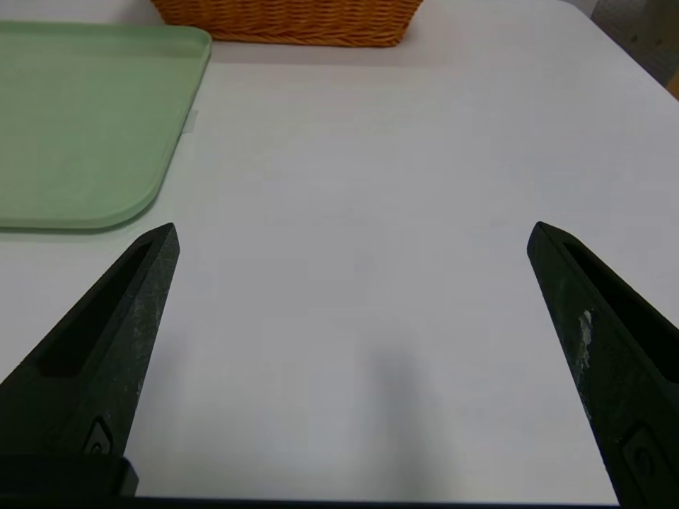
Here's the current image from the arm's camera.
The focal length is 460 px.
> Please report the distance between the lens and the spot at pixel (500, 218). Answer in m. Return JSON.
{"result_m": 0.277}
> Who's closer to the camera, the spot at pixel (83, 26) or the spot at pixel (245, 177)? Return JSON.
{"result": "spot at pixel (245, 177)"}
> In terms of depth, which comes first from the camera: the spot at pixel (94, 161) or the spot at pixel (221, 54)? Return JSON.
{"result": "spot at pixel (94, 161)"}
> how far away is the spot at pixel (549, 324) from the camera in this shot
Answer in m. Return JSON.
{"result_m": 0.226}
> Please report the distance between the lens and the spot at pixel (261, 116). Answer in m. Return JSON.
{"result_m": 0.339}
> Work out how far the spot at pixel (500, 218) is from the spot at pixel (83, 26). Answer in m. Return JSON.
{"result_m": 0.401}
